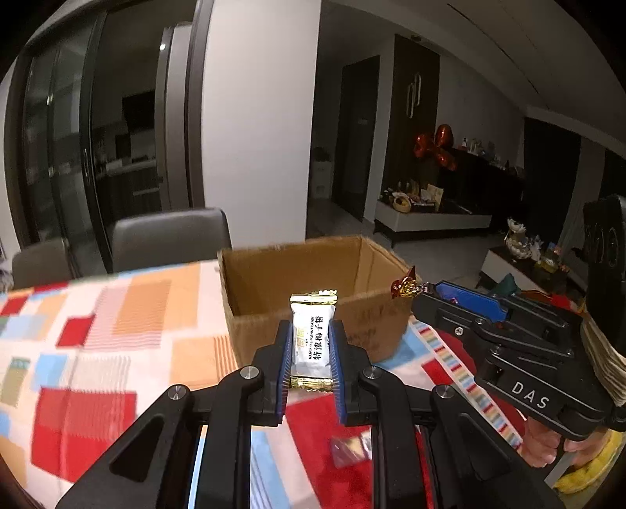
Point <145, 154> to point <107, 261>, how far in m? 2.26 m.
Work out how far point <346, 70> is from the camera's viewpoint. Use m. 2.46 m.
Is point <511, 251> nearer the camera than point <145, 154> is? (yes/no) Yes.
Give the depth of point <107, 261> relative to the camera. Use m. 1.17 m.
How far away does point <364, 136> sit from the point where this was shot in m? 2.53 m.
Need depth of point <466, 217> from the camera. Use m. 2.49 m.
